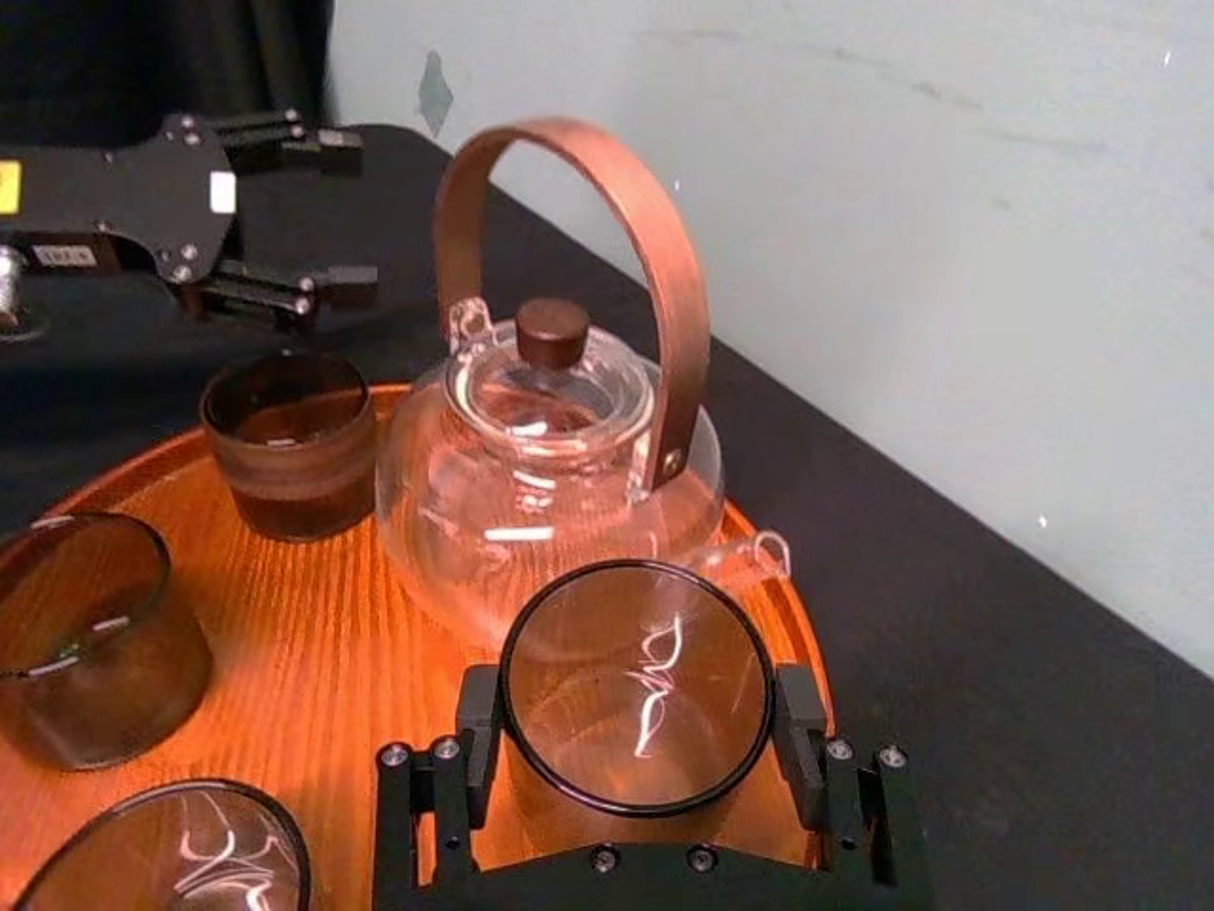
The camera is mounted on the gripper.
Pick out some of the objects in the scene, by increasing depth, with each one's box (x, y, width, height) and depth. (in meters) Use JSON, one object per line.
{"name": "glass teapot", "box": [376, 118, 349, 529], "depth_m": 0.257}
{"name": "orange wooden tray", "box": [0, 431, 829, 480], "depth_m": 0.289}

